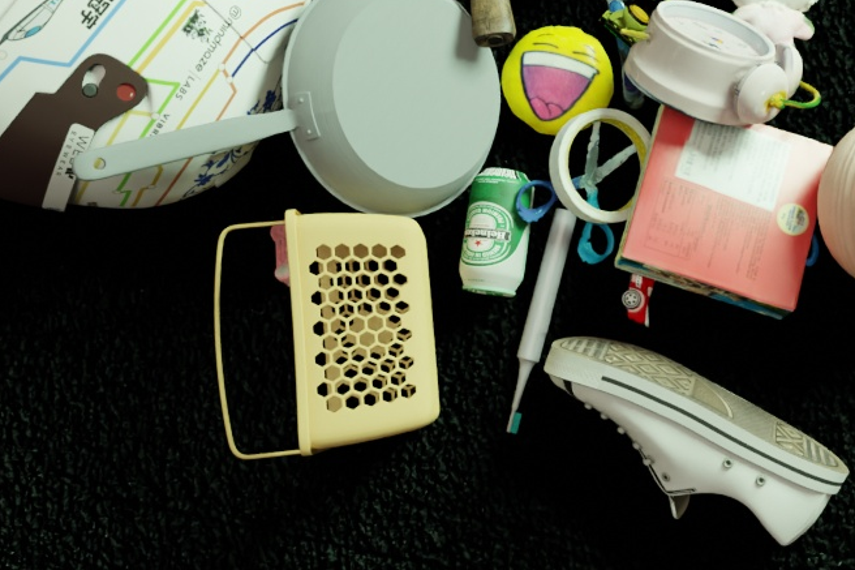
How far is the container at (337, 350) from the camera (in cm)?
94.5
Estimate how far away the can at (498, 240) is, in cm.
98.5
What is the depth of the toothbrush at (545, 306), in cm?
98.7
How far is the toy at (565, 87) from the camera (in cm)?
100.9
